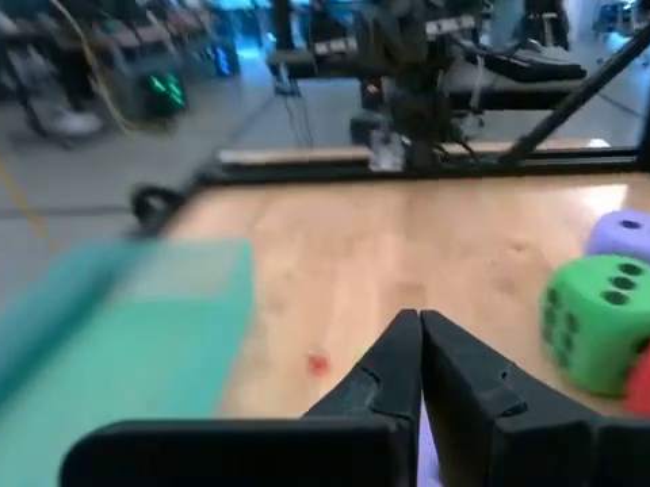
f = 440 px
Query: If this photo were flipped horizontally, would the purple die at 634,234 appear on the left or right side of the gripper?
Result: Left
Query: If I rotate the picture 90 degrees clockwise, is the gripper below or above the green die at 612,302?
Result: Above
